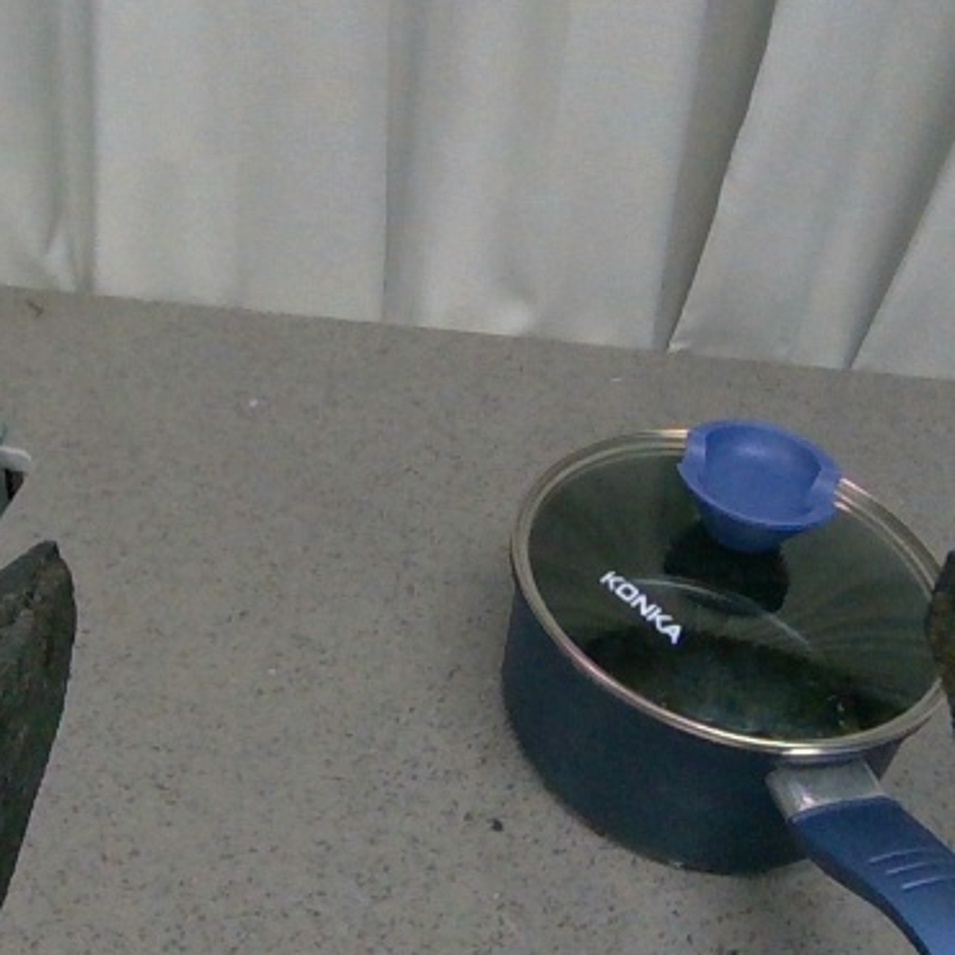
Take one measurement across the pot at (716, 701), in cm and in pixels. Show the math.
Physical size ≈ 15.6 cm
Edges: (727, 872), (888, 512)
Size in pixels = √((888 − 727)² + (872 − 512)²) = 394 px
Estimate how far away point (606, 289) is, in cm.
68.2
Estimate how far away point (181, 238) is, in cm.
70.2
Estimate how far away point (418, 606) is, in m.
0.493
